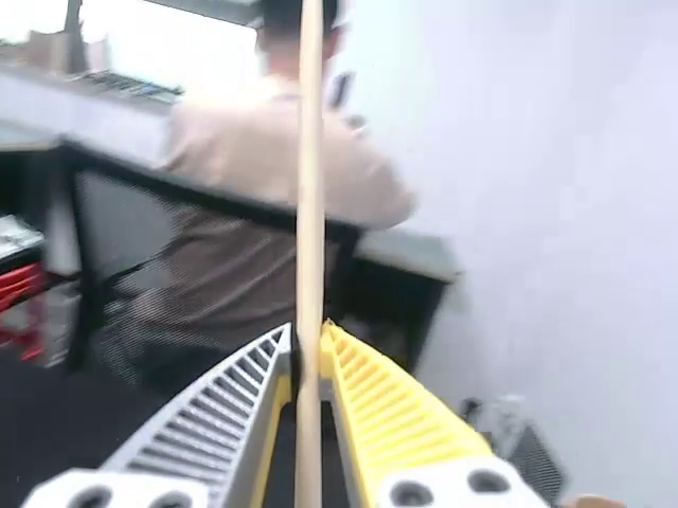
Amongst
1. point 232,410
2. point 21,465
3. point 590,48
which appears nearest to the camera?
point 232,410

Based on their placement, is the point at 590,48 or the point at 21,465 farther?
the point at 590,48

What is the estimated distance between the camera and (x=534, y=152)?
1534 mm

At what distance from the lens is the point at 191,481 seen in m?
0.078

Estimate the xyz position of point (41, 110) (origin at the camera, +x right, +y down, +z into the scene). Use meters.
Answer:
(-1.004, -0.483, 1.701)

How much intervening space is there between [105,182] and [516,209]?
4.213 feet

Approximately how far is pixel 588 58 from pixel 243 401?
167.4 centimetres

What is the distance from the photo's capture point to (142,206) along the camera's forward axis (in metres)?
0.705

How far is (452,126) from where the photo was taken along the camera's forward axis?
156.0cm

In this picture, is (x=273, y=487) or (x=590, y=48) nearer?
(x=273, y=487)

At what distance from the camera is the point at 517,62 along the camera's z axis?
1.495m

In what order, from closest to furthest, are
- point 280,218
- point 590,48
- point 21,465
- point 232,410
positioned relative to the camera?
point 232,410, point 21,465, point 280,218, point 590,48

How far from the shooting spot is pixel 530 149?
153.5 centimetres

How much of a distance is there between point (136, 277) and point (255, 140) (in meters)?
0.285

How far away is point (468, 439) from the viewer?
0.087 metres

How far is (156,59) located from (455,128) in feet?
3.543

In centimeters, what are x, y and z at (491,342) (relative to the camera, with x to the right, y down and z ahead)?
(57.2, 33.1, 168.9)

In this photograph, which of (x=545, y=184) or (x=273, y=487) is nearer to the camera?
(x=273, y=487)

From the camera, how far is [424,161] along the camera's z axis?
159.6 cm

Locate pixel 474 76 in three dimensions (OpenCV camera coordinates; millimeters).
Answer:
(462, -539, 1521)

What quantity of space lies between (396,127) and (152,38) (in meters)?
0.928

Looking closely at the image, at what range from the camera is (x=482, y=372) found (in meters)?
1.719

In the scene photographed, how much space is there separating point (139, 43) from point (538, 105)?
4.506ft
